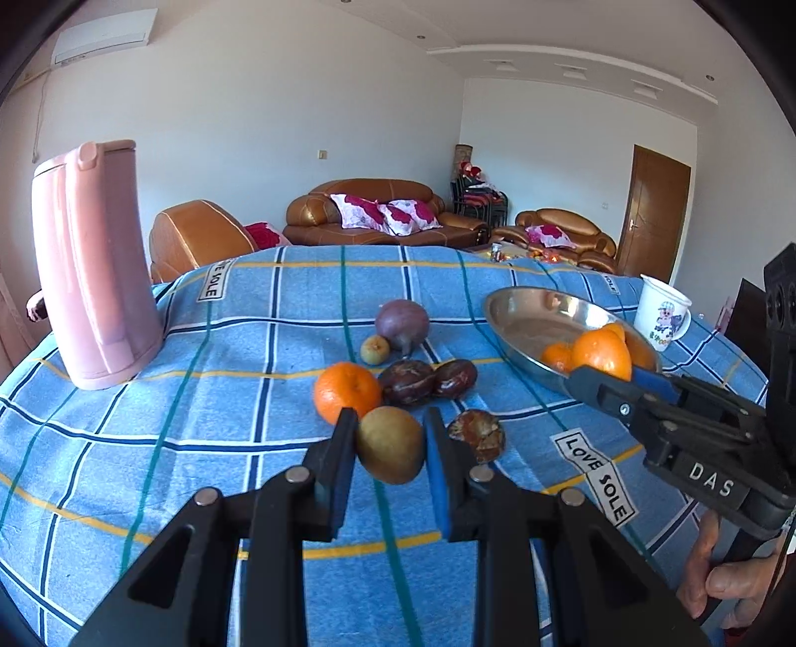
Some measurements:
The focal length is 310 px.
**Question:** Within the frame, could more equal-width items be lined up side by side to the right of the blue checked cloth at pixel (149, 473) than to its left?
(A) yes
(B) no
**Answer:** A

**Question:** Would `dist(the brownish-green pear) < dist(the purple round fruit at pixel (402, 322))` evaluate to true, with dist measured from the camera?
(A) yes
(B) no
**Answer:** A

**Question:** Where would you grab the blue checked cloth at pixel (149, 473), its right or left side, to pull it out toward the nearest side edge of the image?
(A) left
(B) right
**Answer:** A

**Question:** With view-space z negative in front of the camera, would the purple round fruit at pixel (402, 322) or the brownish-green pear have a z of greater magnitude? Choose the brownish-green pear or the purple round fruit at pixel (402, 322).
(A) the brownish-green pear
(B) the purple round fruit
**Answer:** B

